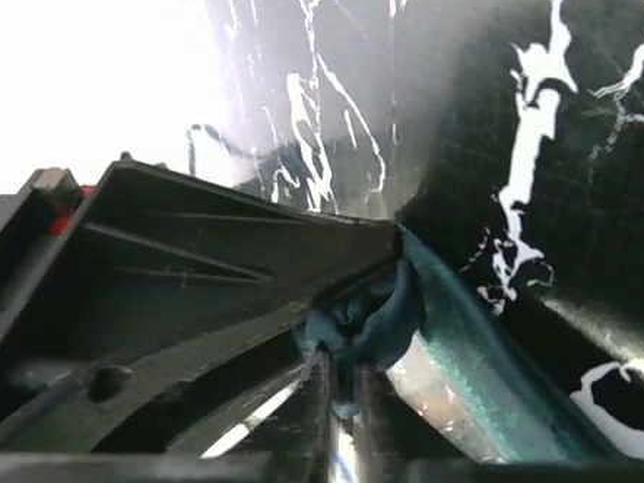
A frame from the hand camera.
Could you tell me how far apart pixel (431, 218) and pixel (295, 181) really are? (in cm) 9.8 cm
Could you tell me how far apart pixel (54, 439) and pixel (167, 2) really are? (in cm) 24.3 cm
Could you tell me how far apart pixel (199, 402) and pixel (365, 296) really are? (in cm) 5.4 cm
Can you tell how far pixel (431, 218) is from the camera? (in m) 0.141 m
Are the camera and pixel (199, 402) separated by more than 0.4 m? No
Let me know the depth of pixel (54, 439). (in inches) 4.7 in
